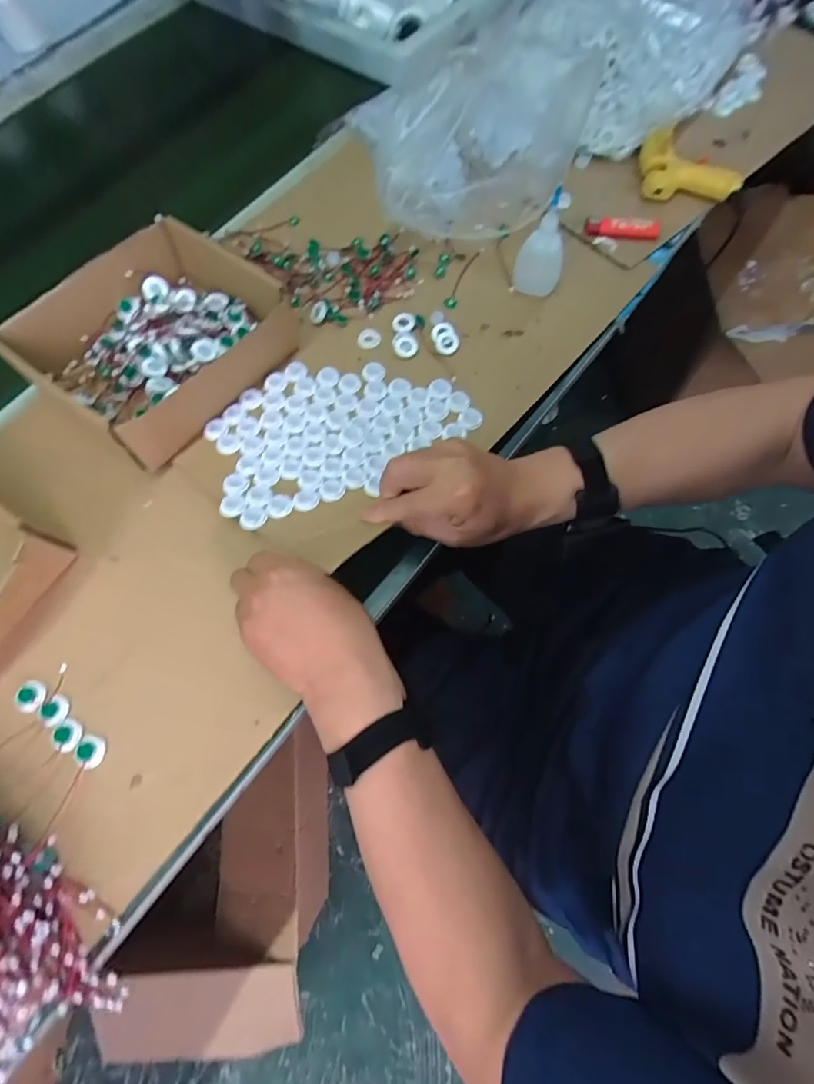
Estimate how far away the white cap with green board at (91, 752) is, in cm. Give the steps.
Opposite edges: (90, 734), (90, 769)
True size ≈ 2.8 cm
Size in pixels = 769 - 734 = 35 px
Focal length ≈ 500 px
Distance from the camera = focal length * true size / size in pixels = 500 * 2.8 / 35 = 40.0 cm
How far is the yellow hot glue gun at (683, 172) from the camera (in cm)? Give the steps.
Opposite edges: (639, 175), (742, 175)
True size ≈ 12.1 cm
Size in pixels = 742 - 639 = 103 px
Distance from the camera = focal length * true size / size in pixels = 500 * 12.1 / 103 = 58.7 cm
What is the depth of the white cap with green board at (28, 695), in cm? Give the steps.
Opposite edges: (30, 680), (30, 714)
True size ≈ 2.8 cm
Size in pixels = 714 - 680 = 34 px
Distance from the camera = focal length * true size / size in pixels = 500 * 2.8 / 34 = 41.2 cm
